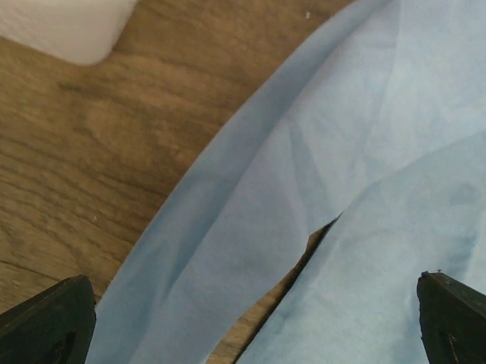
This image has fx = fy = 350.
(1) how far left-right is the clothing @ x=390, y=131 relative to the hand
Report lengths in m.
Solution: right: 0.078
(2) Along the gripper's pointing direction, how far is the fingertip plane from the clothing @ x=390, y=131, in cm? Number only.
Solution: 11.6
